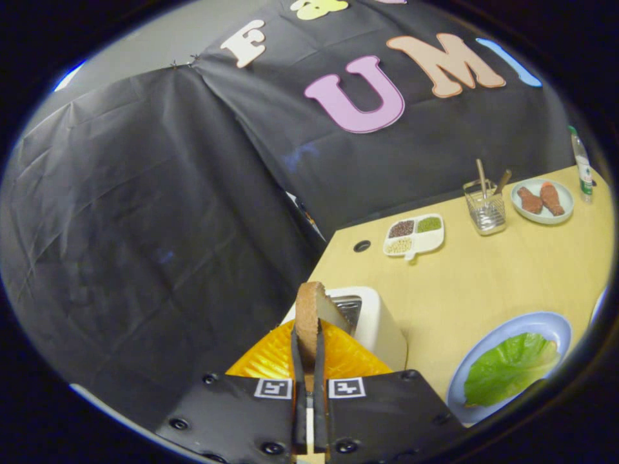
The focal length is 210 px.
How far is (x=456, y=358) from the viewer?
19.0cm

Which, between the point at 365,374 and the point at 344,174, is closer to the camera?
the point at 365,374

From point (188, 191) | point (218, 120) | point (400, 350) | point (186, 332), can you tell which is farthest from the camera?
point (218, 120)

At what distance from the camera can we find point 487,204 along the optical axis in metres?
0.346

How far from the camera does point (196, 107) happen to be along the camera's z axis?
0.651m

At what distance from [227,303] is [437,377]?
0.627 metres

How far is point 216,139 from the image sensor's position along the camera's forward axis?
2.323 feet

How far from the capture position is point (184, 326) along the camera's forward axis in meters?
0.496

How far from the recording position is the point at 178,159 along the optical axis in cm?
59.5

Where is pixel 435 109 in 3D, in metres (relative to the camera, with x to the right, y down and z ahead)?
(0.416, -0.478, 0.492)

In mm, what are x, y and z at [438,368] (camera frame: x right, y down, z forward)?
(183, 220, 192)

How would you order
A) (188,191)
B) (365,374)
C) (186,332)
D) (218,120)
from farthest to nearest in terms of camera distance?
(218,120)
(188,191)
(186,332)
(365,374)

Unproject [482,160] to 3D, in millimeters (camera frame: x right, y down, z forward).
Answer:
(602, -299, 509)

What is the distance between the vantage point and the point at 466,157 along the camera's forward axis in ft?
1.770

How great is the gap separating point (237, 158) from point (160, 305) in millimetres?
662

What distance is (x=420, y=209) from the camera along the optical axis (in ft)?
2.083

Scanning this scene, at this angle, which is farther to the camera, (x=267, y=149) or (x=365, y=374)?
(x=267, y=149)

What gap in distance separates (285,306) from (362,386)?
767 millimetres

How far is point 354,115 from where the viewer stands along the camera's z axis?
63.4 centimetres

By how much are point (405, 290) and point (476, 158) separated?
1.979 ft

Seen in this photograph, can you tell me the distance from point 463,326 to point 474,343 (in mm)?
43

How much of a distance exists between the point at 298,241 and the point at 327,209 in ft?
0.649
